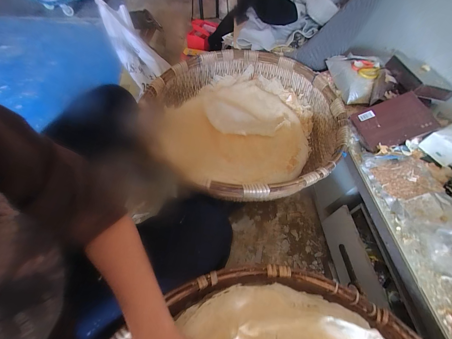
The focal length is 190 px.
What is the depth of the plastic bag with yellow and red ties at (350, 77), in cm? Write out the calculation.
Opposite edges: (326, 65), (379, 65)
Real size: about 20.6 cm
Size in pixels = 379 - 326 = 53 px
Distance from the camera = focal length * real size / size in pixels = 190 * 20.6 / 53 = 73.8 cm
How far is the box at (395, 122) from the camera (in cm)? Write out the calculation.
Opposite edges: (359, 138), (431, 110)
Real size: about 22.8 cm
Size in pixels = sqrt((431 - 359)^2 + (138 - 110)^2) = 77 px
Distance from the camera = focal length * real size / size in pixels = 190 * 22.8 / 77 = 56.3 cm
